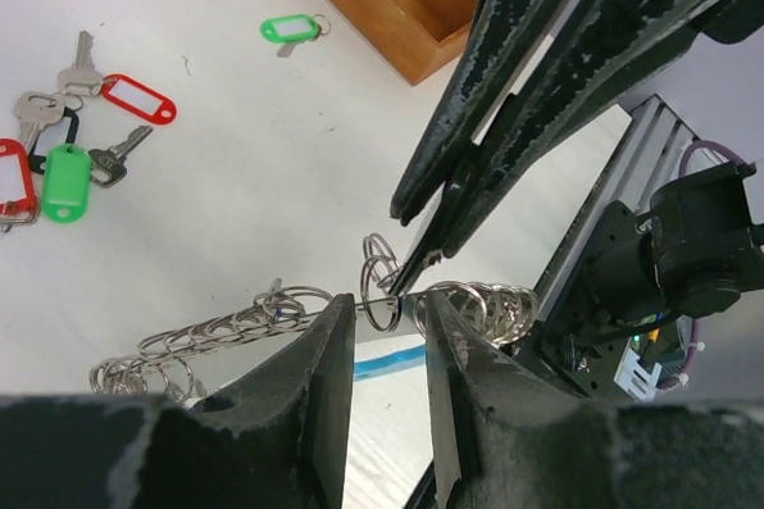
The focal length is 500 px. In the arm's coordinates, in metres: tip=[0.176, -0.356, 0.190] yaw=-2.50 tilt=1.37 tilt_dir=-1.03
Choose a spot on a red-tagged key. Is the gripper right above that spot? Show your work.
Red-tagged key: at (127, 92)
Going straight down, the gripper lands at: (266, 396)
Gap right in the picture ≈ -0.113 m
Gap up in the picture ≈ 0.186 m
Picture right, in the arm's axes = (cos(yaw), sin(yaw)) = (cos(-2.50), sin(-2.50)) = (-0.801, -0.598)
Picture up, in the arm's axes = (-sin(yaw), cos(yaw)) = (0.598, -0.801)
Move = gap right × picture right + gap up × picture up = -0.113 × (-0.801, -0.598) + 0.186 × (0.598, -0.801) = (0.202, -0.081) m
Goal = tip + move = (0.176, -0.356) + (0.202, -0.081) = (0.378, -0.437) m
Distance to move = √(0.202² + (-0.081)²) = 0.218 m
Lined up (within 0.02 m)? 0.218 ≥ 0.02, so no
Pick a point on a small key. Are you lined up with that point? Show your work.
Small key: at (76, 80)
Going straight down, the gripper lands at: (266, 396)
Gap right in the picture ≈ -0.142 m
Gap up in the picture ≈ 0.184 m
Picture right, in the arm's axes = (cos(yaw), sin(yaw)) = (cos(-2.50), sin(-2.50)) = (-0.801, -0.598)
Picture up, in the arm's axes = (-sin(yaw), cos(yaw)) = (0.598, -0.801)
Move = gap right × picture right + gap up × picture up = -0.142 × (-0.801, -0.598) + 0.184 × (0.598, -0.801) = (0.224, -0.062) m
Goal = tip + move = (0.176, -0.356) + (0.224, -0.062) = (0.400, -0.418) m
Distance to move = √(0.224² + (-0.062)²) = 0.232 m
Lined up (within 0.02 m)? 0.232 ≥ 0.02, so no
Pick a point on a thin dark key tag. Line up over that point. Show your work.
Thin dark key tag: at (50, 137)
Going straight down, the gripper lands at: (266, 396)
Gap right in the picture ≈ -0.145 m
Gap up in the picture ≈ 0.140 m
Picture right, in the arm's axes = (cos(yaw), sin(yaw)) = (cos(-2.50), sin(-2.50)) = (-0.801, -0.598)
Picture up, in the arm's axes = (-sin(yaw), cos(yaw)) = (0.598, -0.801)
Move = gap right × picture right + gap up × picture up = -0.145 × (-0.801, -0.598) + 0.140 × (0.598, -0.801) = (0.200, -0.025) m
Goal = tip + move = (0.176, -0.356) + (0.200, -0.025) = (0.376, -0.381) m
Distance to move = √(0.200² + (-0.025)²) = 0.202 m
Already lined up (within 0.02 m)? 0.202 ≥ 0.02, so no
